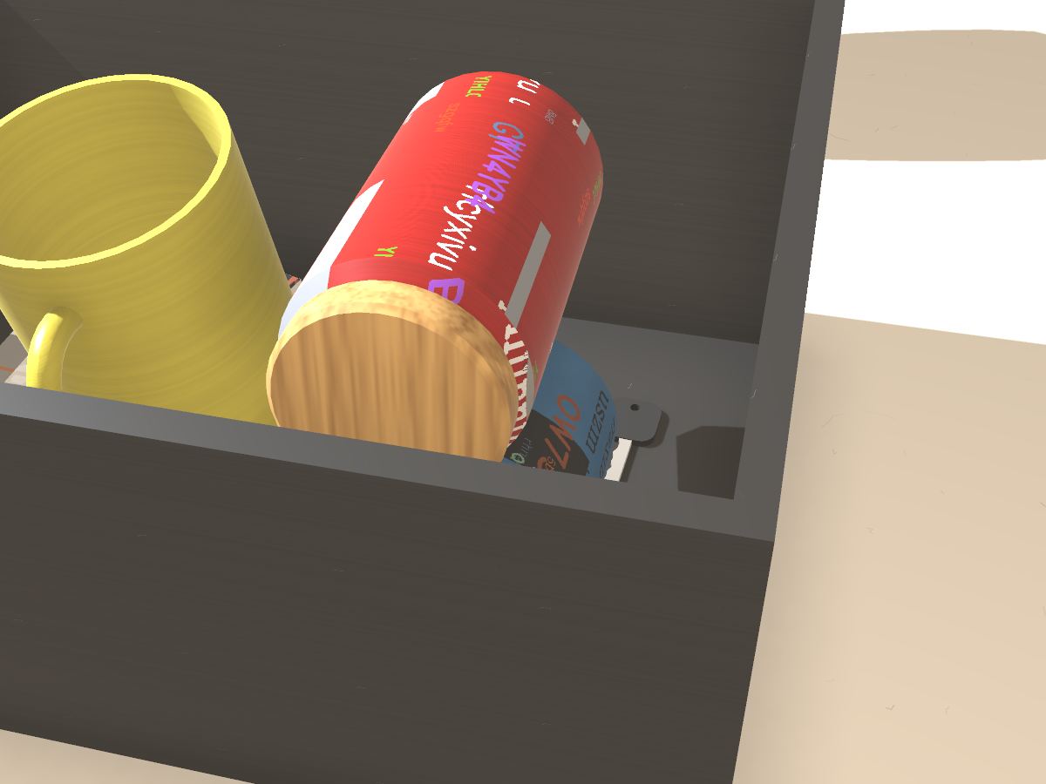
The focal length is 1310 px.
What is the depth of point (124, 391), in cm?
42.5
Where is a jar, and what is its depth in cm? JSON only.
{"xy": [444, 275], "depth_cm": 35.6}
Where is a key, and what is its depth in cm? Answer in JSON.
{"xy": [632, 430], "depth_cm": 54.4}
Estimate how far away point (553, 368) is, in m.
0.459
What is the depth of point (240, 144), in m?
0.574
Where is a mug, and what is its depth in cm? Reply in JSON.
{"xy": [158, 287], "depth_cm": 39.7}
